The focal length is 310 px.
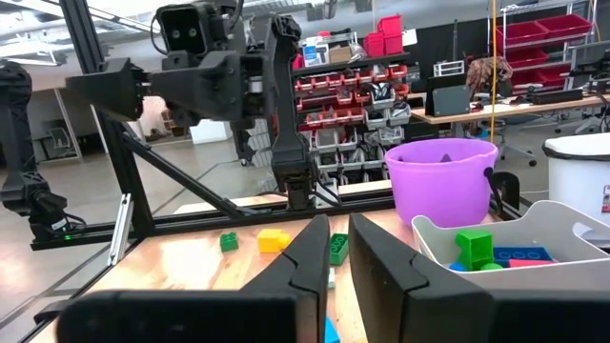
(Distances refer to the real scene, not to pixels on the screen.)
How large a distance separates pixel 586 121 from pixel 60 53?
6.700 metres

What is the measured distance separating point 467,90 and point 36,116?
5.599 m

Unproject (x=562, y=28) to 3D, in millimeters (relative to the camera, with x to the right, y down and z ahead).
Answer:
(3057, -1723, 3643)

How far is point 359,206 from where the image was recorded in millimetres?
650

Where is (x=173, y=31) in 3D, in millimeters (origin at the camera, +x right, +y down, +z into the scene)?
(-129, -137, 298)

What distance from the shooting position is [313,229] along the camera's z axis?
0.090 metres

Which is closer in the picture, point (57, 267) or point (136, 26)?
point (57, 267)

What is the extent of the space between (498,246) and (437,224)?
0.312ft

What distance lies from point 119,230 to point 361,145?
5.980 feet

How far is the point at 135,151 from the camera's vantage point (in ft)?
2.095

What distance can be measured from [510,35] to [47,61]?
623.3 centimetres

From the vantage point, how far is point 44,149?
465.7 cm

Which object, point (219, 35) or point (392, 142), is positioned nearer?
point (219, 35)

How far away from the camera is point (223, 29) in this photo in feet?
1.005

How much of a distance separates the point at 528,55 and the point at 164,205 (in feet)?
15.039

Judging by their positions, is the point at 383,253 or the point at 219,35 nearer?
the point at 383,253

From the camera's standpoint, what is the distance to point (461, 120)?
1958 millimetres

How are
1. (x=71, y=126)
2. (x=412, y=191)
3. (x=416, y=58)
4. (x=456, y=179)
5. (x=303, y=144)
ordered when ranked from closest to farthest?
(x=456, y=179) < (x=412, y=191) < (x=303, y=144) < (x=416, y=58) < (x=71, y=126)

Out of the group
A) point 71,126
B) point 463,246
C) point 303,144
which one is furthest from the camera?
point 71,126

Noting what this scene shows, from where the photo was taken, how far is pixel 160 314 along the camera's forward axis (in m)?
0.035

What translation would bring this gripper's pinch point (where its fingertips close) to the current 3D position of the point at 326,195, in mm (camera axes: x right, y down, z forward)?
(34, 33, 570)

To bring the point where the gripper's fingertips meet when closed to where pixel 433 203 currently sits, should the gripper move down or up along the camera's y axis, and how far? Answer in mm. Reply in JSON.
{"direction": "down", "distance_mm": 30}

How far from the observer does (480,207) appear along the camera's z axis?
19.16 inches

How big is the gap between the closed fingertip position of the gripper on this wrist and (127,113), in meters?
0.264

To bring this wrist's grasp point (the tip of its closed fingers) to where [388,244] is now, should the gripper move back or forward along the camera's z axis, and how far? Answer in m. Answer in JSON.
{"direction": "back", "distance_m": 0.031}

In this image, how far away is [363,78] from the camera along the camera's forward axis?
2.075 m

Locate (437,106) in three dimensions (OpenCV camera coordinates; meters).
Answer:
(0.877, -0.442, 2.049)
